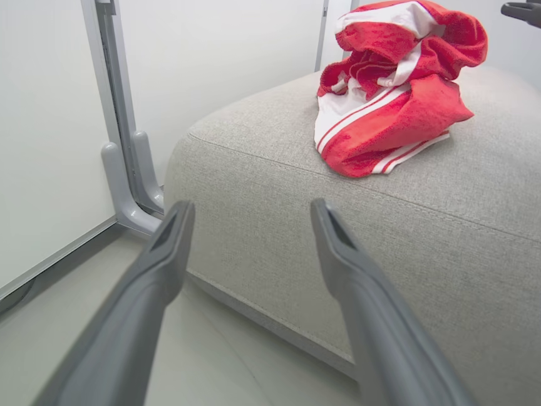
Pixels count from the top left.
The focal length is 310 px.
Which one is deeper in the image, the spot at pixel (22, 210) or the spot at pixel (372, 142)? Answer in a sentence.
That would be the spot at pixel (22, 210).
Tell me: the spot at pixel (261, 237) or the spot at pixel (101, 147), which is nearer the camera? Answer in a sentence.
The spot at pixel (261, 237) sits closer.
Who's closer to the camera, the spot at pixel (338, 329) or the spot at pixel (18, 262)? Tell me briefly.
The spot at pixel (338, 329), by the look of it.
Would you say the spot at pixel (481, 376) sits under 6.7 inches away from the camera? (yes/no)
no
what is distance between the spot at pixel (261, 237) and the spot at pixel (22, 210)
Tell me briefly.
roughly 16.3 inches
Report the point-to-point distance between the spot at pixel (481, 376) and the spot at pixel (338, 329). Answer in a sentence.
I'd say 5.5 inches.
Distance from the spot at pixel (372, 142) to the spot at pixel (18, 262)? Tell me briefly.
Roughly 23.1 inches.
